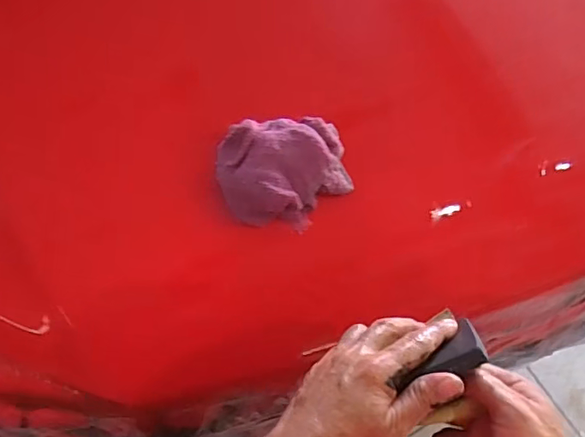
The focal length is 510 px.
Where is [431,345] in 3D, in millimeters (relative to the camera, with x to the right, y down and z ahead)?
(110, 100, 407)

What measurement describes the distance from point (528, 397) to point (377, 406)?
0.407ft

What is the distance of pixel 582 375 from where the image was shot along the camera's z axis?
1.43 m

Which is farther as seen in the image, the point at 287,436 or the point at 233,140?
the point at 233,140

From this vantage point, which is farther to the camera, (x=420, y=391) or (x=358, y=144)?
(x=358, y=144)

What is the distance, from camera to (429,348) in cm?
40.5

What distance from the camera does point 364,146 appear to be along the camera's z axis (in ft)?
5.62

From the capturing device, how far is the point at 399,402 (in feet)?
1.25

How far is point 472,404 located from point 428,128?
4.504 ft

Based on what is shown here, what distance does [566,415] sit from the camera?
4.663 ft

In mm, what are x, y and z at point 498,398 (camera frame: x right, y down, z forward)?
(155, 136, 387)

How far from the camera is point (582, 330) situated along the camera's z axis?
2.883 feet

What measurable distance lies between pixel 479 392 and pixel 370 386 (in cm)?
9.7

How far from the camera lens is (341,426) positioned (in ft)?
1.20

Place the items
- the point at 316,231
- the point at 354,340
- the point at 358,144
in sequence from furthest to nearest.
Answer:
the point at 358,144 → the point at 316,231 → the point at 354,340

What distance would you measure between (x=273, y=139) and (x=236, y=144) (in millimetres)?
41

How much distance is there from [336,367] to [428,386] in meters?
0.07

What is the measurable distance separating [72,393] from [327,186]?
34.2 cm

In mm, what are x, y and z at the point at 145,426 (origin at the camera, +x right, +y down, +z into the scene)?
(-170, 240, 591)

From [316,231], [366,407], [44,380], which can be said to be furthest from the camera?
[316,231]

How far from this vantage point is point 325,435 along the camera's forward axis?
0.36 meters

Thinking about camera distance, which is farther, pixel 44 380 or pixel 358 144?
pixel 358 144

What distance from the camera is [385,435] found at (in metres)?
0.37
